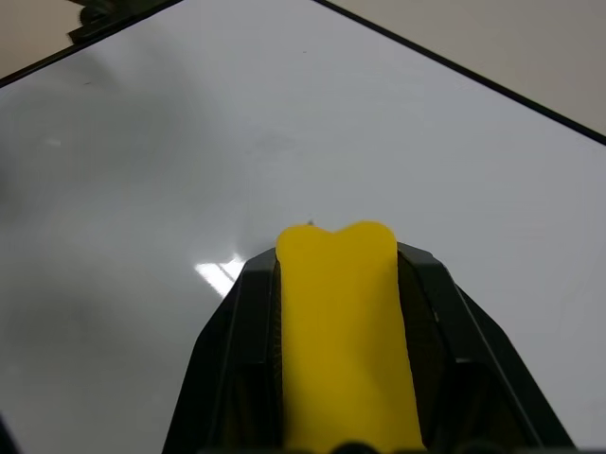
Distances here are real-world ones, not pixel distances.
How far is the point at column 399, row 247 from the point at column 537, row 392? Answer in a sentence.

The direct distance between the point at column 399, row 247 and the point at column 537, row 392 works out to 1.7 inches.

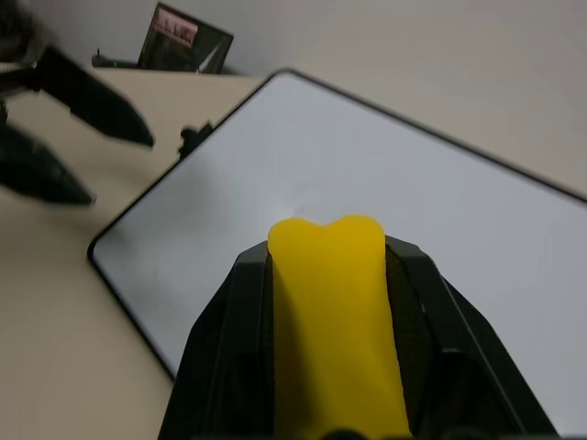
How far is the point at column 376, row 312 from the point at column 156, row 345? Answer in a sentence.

The direct distance between the point at column 376, row 312 and the point at column 156, row 345 works out to 6.2 inches.

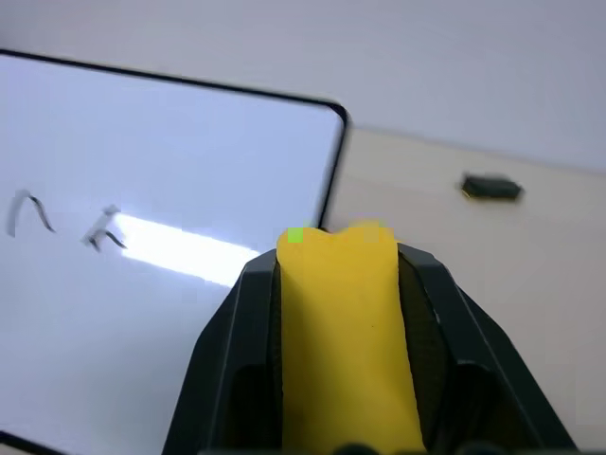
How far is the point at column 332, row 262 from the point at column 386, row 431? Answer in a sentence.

The direct distance between the point at column 332, row 262 and the point at column 386, row 431 works out to 1.5 inches.

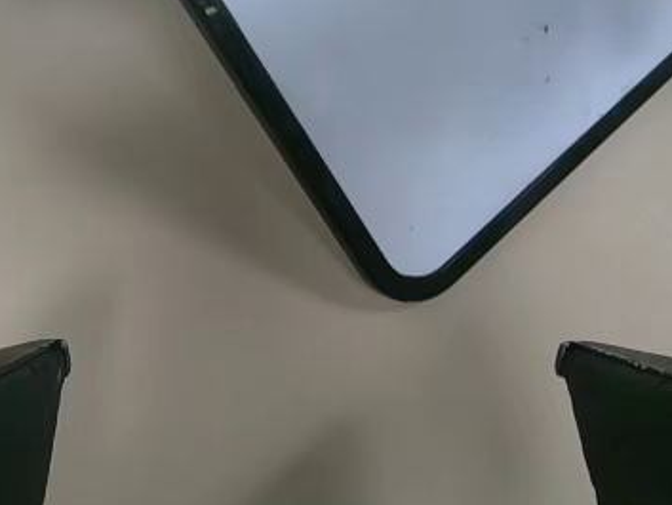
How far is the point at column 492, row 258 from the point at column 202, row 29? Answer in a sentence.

The direct distance between the point at column 492, row 258 and the point at column 202, row 29 works out to 2.7 inches.

